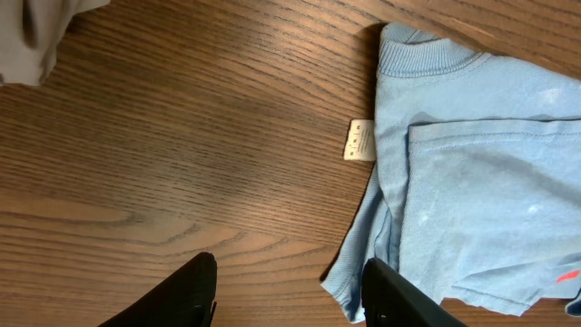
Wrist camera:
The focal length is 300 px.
**Question:** The small white label at 359,146 is how far from the camera in m? Tell me briefly.
**Answer:** Around 0.186 m.

**Question:** Report fingertip-to-cloth at 468,216 range. Report lengths in m. Tell me briefly.
**Answer:** About 0.156 m.

**Question:** how much do i slide the jaws over and up or down so they're lined up on the small white label at 359,146
Report lengths in m. Tell me briefly.
**Answer:** Go 0.043 m to the right and 0.000 m up.

